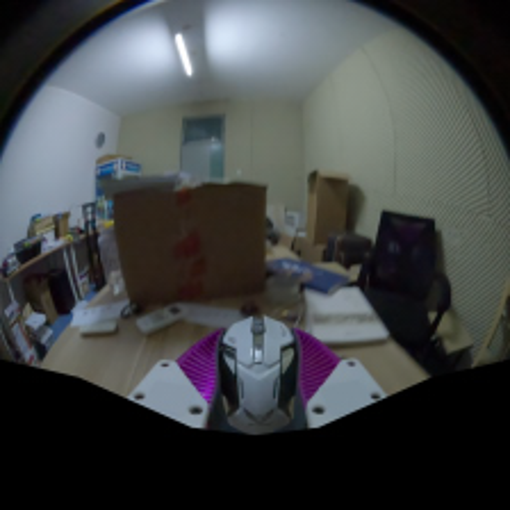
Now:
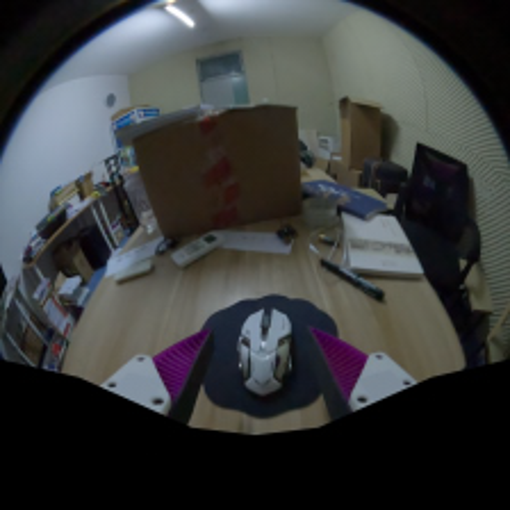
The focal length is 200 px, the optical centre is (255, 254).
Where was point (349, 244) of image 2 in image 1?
[312, 319]
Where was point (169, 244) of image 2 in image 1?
[134, 310]
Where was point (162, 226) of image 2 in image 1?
[129, 289]
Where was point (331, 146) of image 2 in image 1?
[297, 222]
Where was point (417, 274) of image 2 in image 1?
[382, 338]
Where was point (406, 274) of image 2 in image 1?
[370, 340]
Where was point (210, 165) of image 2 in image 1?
[181, 237]
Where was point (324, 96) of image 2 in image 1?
[294, 171]
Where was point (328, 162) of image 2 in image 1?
[293, 239]
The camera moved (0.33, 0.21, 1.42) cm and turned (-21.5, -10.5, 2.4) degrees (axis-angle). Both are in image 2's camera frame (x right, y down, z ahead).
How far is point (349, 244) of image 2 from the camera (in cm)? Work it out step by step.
Same point in image 1: (312, 319)
Lens distortion: too large to triangulate
Estimated depth ≈ 39.3 cm
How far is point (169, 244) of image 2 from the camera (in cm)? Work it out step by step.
Same point in image 1: (134, 310)
Lens distortion: too large to triangulate
Estimated depth ≈ 50.6 cm
